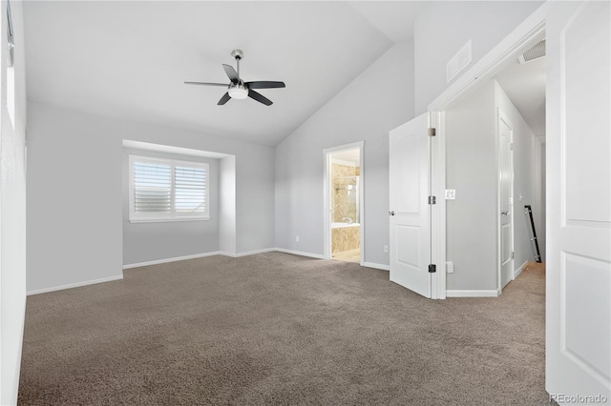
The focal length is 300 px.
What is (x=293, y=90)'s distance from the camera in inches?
199

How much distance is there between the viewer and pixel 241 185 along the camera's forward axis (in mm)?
6270

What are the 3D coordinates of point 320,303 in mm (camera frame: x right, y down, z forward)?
(158, 1076, 3156)

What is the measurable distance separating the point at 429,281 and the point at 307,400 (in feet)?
7.17

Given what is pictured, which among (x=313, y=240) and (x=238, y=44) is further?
(x=313, y=240)

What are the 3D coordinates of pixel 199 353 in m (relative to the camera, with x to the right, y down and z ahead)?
(-0.76, 1.07, 2.11)

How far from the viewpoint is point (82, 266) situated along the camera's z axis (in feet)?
13.3

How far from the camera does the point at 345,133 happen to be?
5.52 m

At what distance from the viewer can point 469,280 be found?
10.9 feet

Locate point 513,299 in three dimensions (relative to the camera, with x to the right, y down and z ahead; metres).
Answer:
(2.25, 1.05, 3.20)

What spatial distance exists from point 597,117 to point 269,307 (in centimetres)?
282

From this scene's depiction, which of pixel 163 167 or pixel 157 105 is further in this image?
pixel 163 167

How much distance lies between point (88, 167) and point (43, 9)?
1977 millimetres

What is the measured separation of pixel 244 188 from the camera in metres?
6.34

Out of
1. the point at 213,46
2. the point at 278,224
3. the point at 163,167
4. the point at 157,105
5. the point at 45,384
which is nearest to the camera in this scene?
the point at 45,384

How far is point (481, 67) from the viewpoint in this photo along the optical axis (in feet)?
7.35

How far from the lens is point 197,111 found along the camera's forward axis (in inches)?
192

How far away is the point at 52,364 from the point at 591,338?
3.08 m

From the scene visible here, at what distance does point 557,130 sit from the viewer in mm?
1494

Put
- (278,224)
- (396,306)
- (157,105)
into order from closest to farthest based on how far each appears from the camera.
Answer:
(396,306) < (157,105) < (278,224)

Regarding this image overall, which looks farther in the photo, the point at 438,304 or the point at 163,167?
the point at 163,167

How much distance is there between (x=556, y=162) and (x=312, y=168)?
470cm

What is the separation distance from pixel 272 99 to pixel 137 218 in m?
3.21
